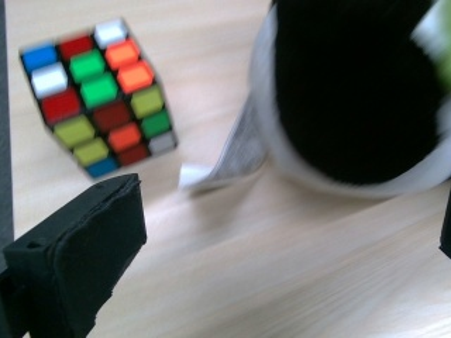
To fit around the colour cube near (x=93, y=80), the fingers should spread 5.4 centimetres.
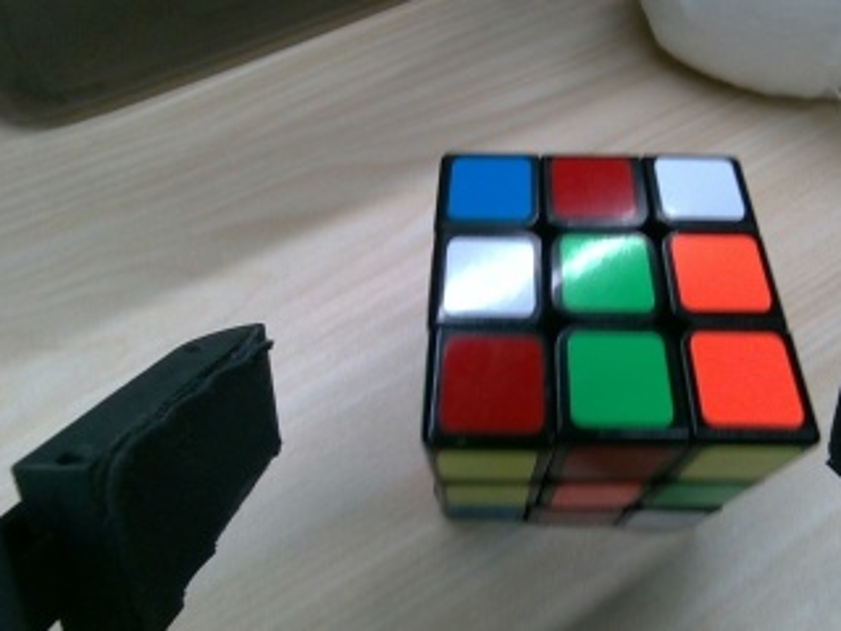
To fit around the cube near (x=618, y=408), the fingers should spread 5.5 centimetres.
